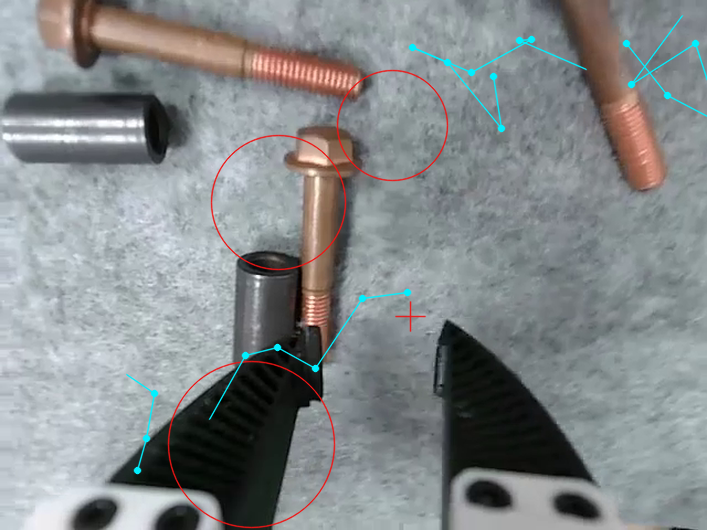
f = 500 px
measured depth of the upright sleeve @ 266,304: 150 mm
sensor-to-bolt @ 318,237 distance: 150 mm
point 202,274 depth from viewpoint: 165 mm
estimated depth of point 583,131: 152 mm
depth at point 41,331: 170 mm
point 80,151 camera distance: 134 mm
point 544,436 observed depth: 88 mm
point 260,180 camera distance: 153 mm
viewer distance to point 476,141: 151 mm
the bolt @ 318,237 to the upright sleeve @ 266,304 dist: 25 mm
